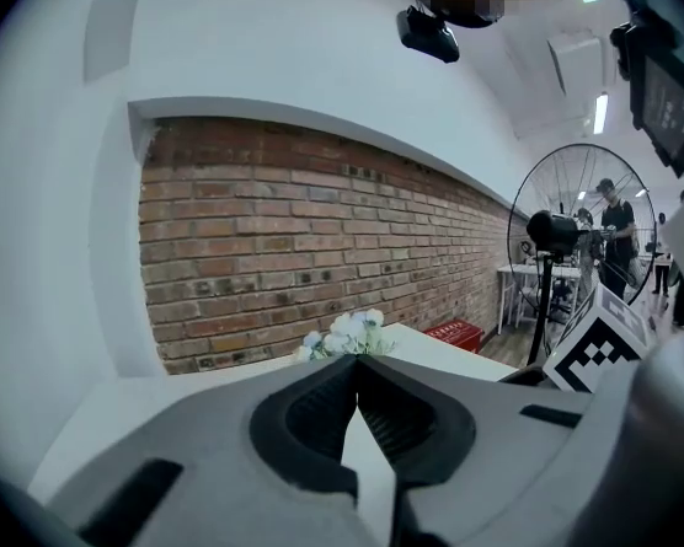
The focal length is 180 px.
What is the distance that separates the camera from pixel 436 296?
101.2cm

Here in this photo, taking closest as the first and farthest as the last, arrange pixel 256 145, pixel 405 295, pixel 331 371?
pixel 331 371, pixel 256 145, pixel 405 295

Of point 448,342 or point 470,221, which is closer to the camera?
point 448,342

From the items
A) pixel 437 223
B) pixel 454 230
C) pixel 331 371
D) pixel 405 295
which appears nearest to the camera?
pixel 331 371

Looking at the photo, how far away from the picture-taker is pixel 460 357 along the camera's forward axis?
0.350 metres

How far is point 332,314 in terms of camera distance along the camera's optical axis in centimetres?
69.6

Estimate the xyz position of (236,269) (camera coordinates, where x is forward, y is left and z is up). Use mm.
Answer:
(529, 320, 9)

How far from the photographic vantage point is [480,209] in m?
1.280

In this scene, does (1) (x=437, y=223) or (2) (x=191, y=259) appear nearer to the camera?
(2) (x=191, y=259)

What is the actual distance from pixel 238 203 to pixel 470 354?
0.747m

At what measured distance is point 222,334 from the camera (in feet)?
1.700

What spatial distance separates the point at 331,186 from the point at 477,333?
1.038 meters

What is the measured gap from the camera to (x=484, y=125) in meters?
1.088

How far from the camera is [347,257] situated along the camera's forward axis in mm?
710

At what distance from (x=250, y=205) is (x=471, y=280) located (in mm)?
1497

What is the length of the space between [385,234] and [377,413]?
77.0 centimetres

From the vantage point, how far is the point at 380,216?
77.2cm

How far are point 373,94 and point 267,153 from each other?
0.468 m

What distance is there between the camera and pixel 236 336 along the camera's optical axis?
0.540 m

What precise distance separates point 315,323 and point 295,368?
0.591 m

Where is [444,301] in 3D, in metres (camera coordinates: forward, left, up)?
(1.064, -0.643, -0.184)

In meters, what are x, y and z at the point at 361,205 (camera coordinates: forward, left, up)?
(0.721, -0.076, 0.276)

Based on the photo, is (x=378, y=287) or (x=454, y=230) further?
(x=454, y=230)
